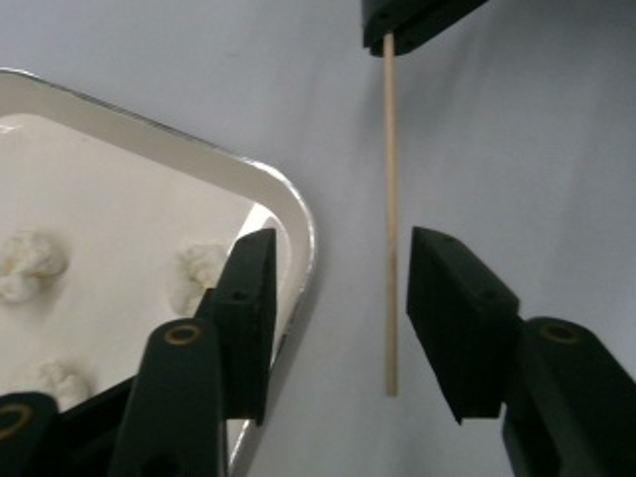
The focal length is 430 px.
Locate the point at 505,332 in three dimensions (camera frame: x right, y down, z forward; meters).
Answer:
(0.030, 0.015, 0.070)

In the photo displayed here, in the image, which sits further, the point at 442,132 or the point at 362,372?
the point at 442,132

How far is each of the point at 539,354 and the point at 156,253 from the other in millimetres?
125

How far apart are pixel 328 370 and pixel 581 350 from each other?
0.092m

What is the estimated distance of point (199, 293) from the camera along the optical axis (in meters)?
0.140

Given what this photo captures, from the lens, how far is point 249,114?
168 mm

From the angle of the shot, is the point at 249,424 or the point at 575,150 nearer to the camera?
the point at 249,424

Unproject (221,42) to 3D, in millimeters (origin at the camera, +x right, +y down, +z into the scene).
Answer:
(-40, -80, 175)

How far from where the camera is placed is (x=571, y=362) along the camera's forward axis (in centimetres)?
6.3

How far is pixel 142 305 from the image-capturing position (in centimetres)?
14.6

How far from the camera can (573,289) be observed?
0.509 feet

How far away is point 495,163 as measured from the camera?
0.543ft

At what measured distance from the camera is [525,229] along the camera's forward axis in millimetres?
160

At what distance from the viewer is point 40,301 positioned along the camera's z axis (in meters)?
0.145

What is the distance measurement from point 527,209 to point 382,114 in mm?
65

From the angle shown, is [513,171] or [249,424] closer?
[249,424]

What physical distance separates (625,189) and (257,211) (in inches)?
5.37
